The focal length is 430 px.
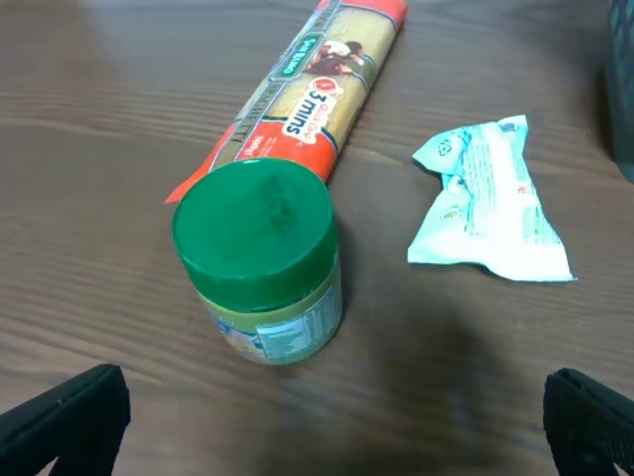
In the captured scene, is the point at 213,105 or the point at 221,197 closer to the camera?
the point at 221,197

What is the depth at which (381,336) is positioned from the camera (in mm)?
224

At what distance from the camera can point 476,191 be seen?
227 millimetres

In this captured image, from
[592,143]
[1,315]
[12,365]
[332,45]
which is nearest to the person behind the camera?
[12,365]

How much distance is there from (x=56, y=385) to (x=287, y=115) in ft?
0.68

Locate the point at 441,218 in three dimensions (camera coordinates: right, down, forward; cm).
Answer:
(6.8, -1.0, 23.1)

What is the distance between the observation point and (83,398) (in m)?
0.08

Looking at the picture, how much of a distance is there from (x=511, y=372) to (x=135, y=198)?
0.857 feet

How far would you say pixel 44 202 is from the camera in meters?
0.31

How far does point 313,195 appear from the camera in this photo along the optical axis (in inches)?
6.98

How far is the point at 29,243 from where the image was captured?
0.29 m

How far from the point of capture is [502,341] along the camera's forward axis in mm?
216

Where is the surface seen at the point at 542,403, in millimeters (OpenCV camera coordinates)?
(105, 78, 195)

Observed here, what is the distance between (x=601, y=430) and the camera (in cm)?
7.2

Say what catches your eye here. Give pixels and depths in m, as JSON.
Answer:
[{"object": "light blue packet", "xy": [490, 198], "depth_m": 0.223}, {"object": "green-lidded jar", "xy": [258, 270], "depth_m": 0.157}, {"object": "pasta pack", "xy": [305, 98], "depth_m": 0.306}]

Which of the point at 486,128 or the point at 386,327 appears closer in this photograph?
the point at 386,327

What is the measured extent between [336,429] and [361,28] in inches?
12.81

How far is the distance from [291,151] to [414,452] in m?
0.18
